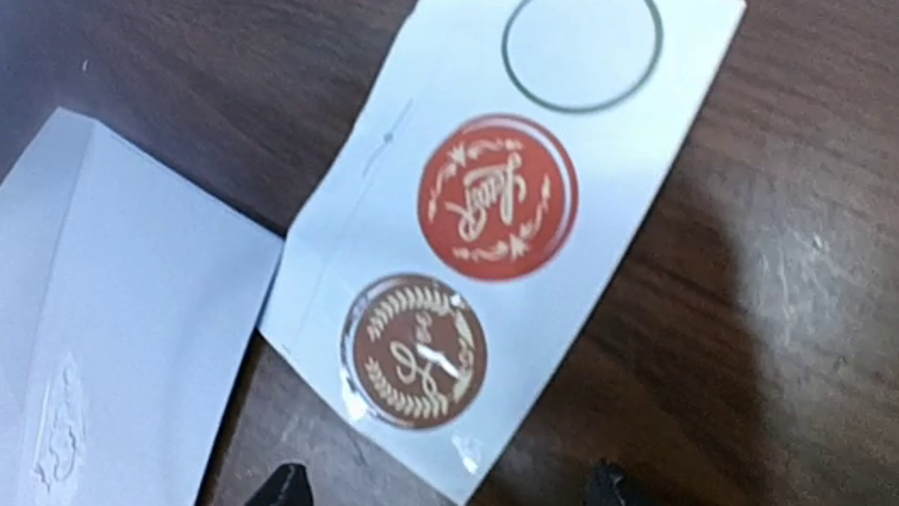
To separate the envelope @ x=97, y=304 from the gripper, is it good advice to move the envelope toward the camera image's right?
no
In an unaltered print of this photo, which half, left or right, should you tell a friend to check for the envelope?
left
